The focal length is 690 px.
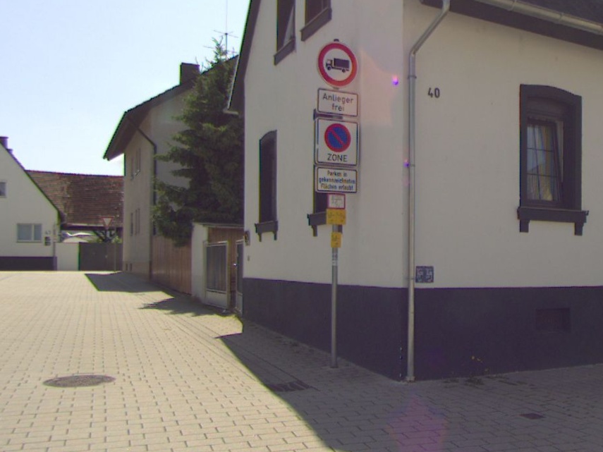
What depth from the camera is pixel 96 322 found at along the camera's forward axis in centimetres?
1448

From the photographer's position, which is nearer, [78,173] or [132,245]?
[132,245]

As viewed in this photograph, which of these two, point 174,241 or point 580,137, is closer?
point 580,137

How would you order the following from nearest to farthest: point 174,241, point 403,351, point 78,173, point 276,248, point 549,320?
point 403,351
point 549,320
point 276,248
point 174,241
point 78,173

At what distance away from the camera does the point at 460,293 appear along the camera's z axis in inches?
344

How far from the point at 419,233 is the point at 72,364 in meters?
4.88

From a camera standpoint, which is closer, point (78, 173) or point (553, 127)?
point (553, 127)

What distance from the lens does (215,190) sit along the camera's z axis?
20.0m

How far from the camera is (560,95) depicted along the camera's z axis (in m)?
9.61

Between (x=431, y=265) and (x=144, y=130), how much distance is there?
24824 mm

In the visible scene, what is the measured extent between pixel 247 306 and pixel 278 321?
7.92 feet

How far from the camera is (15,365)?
31.5ft

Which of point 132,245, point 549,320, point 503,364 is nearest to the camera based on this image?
point 503,364

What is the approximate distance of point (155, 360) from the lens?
33.2ft

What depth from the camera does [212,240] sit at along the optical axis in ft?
59.4

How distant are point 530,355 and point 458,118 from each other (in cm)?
326

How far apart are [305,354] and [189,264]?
10.9 m

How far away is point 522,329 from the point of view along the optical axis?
30.0 feet

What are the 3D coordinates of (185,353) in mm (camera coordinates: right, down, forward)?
(-1677, 1824, 10685)

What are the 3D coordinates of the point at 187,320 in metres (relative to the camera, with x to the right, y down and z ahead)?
(-2.37, 1.94, 15.36)

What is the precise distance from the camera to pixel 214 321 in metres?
14.6

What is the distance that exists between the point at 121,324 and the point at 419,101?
8253 millimetres

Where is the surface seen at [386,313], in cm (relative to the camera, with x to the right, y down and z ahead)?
(107, 105, 860)
